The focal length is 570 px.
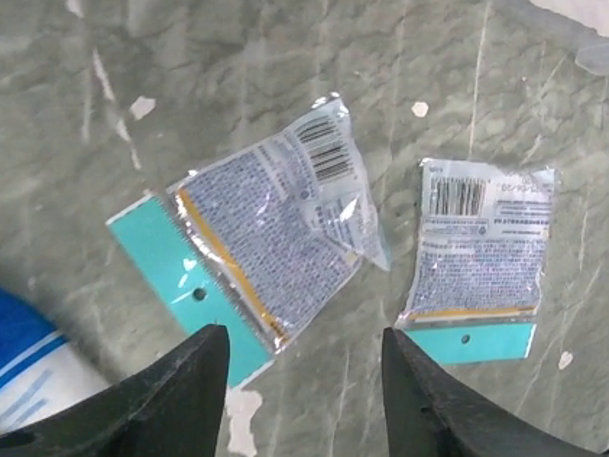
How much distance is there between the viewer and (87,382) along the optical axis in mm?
192

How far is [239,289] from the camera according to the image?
22.3cm

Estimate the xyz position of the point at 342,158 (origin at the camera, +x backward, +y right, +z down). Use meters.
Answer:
(-0.216, 0.014, -0.026)

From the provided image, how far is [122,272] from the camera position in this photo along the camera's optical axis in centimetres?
21.1

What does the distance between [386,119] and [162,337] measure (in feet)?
0.414

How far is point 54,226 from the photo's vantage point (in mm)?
201

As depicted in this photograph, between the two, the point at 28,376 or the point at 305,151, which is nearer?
the point at 28,376

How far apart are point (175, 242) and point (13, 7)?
0.298 feet

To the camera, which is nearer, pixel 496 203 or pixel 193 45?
pixel 193 45

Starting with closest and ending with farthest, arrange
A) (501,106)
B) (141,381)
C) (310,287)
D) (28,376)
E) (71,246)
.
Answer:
1. (141,381)
2. (28,376)
3. (71,246)
4. (310,287)
5. (501,106)

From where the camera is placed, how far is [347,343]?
24.7 cm

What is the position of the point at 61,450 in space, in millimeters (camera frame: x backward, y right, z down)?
(-70, -30, 28)

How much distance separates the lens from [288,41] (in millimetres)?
219

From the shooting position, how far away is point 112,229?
207mm

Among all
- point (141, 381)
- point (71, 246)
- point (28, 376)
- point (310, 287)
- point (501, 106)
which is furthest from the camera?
point (501, 106)

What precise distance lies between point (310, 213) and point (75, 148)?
8.5 centimetres

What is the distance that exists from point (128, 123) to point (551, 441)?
17.4 centimetres

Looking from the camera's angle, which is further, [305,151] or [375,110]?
[375,110]

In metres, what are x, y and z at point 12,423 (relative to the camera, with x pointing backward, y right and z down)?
(-0.177, -0.092, 0.061)

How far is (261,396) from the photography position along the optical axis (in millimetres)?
237

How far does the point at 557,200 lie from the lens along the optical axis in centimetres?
27.4
